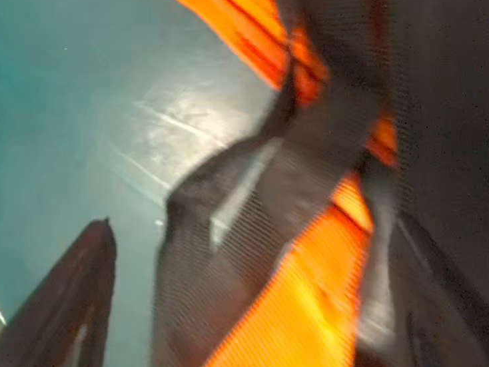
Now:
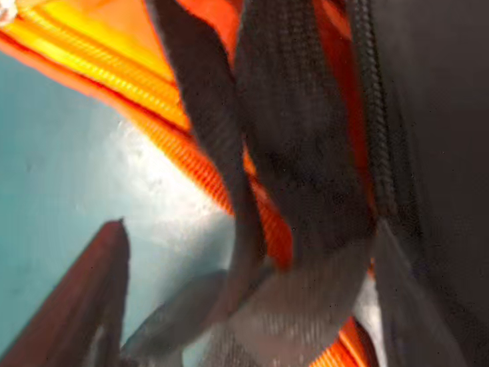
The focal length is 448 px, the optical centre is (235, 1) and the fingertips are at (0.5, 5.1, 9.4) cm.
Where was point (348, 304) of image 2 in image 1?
[351, 146]
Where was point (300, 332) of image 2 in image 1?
[312, 177]
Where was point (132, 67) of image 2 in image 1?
out of view
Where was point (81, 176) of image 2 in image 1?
[144, 79]
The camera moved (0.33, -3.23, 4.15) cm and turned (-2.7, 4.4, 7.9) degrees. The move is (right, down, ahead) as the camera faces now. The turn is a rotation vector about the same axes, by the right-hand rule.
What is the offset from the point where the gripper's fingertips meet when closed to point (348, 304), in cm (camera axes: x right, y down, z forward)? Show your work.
Match in image 1: (351, 146)
Lens distortion: small
Corrected for the turn = (351, 146) rotated by (2.7, -4.4, -7.9) degrees = (330, 106)
Parallax in y = 106 − 304 = -198 px
Pixels from centre = 106 − 1 = 105 px
Depth = (focal length × move down − pixels from centre × move ahead) / parallax = (448 × (-3.23) − 105 × 4.15) / (-198) = (-1447.04 − 435.75) / (-198) = -1882.79 / (-198) = 9.5 cm
Right of the camera ≈ 2.4 cm
Down from the camera ≈ 6.0 cm
From the fingertips = (right, down, depth) − fingertips = (2.4, 6.0, 9.5) − (0.5, 5.1, 9.4) = (1.9, 0.9, 0.1) cm
Between the fingers? yes
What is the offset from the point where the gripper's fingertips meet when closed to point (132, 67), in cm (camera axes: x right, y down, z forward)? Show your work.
Match in image 1: out of view, so can't triangulate
Depth by eye ≈ 10.7 cm
Right of the camera = (x − centre x) × depth / focal length = (132 − 235) × 10.7 / 448 = -2.5 cm
Down from the camera = (y − centre y) × depth / focal length = (67 − 1) × 10.7 / 448 = 1.6 cm
From the fingertips = (right, down, depth) − fingertips = (-2.5, 1.6, 10.7) − (0.5, 5.1, 9.4) = (-3.0, -3.5, 1.3) cm
Between the fingers? no
